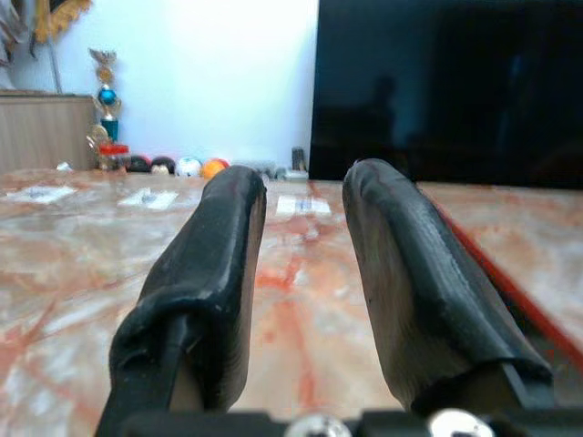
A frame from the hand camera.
Please determine how far apart the spot at <25, 210> and the spot at <46, 125> are. Give it in cm.
~72.6 centimeters
What's the camera's distance to the spot at <535, 315>? Give it in cm.
~37.7 centimeters
How much distance lies between the spot at <535, 315> and the spot at <355, 404>, point to point? Give it in cm.
~24.2 centimeters
